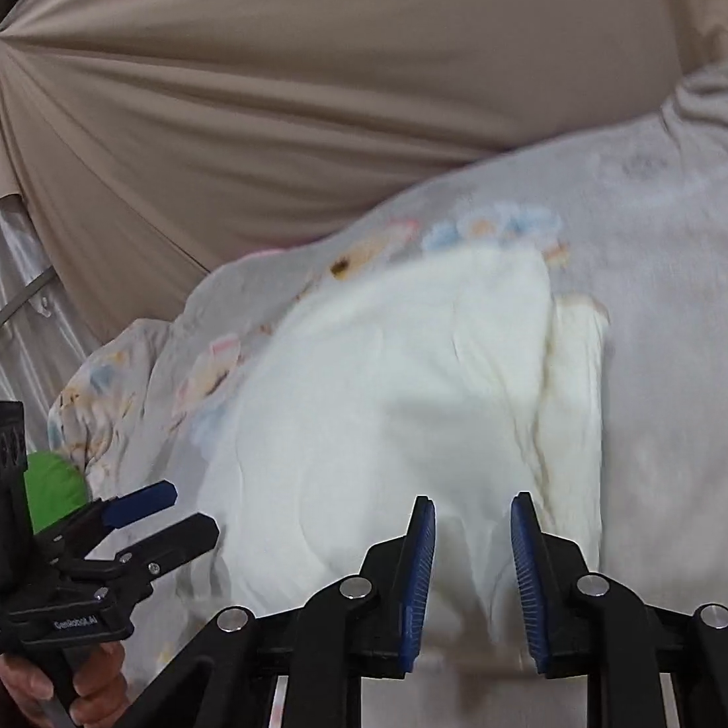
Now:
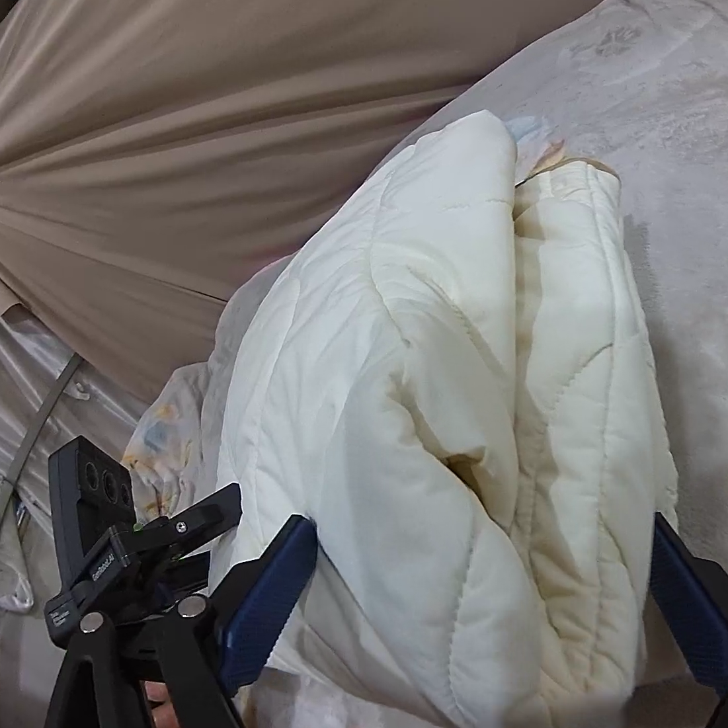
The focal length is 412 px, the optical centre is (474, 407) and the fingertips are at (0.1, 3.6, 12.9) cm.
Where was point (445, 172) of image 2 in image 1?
[503, 310]
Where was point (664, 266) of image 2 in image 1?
[623, 385]
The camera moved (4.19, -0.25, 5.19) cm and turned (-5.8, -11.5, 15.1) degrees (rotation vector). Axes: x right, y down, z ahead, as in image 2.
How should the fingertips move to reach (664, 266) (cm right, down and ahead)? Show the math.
Match in image 1: (623, 385)
Lens distortion: too large to triangulate
Estimated depth ≈ 17.7 cm
Right of the camera ≈ 9.3 cm
Down from the camera ≈ -6.9 cm
From the fingertips = (right, down, depth) - fingertips = (9.3, -6.9, 17.7) - (0.1, 3.6, 12.9) = (9.2, -10.5, 4.8) cm
Between the fingers? no
